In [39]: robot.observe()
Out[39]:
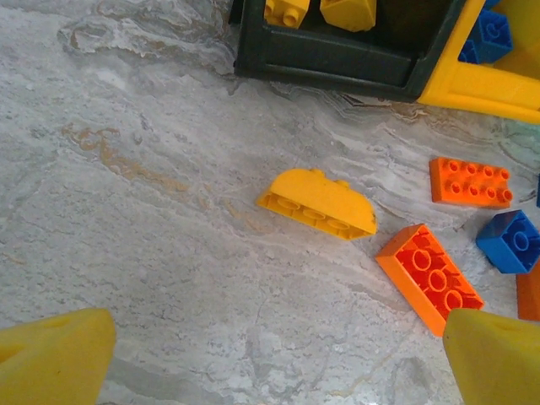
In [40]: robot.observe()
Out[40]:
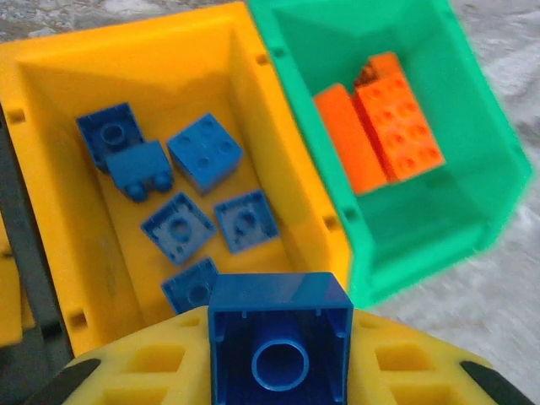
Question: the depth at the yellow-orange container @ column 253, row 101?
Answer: The depth is 18.1 cm.

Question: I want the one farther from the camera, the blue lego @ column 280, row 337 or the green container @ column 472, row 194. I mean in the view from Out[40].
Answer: It would be the green container.

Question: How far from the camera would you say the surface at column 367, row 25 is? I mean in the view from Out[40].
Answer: 21.6 cm or so.

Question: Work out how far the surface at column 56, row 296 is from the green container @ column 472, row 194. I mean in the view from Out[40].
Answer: Roughly 23.8 cm.

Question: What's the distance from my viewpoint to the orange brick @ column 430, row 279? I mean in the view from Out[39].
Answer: The camera is 20.4 cm from the orange brick @ column 430, row 279.

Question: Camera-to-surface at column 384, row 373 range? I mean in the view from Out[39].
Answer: It's about 19.7 cm away.

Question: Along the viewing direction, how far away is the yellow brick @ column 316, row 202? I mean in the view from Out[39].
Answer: Around 17.3 cm.

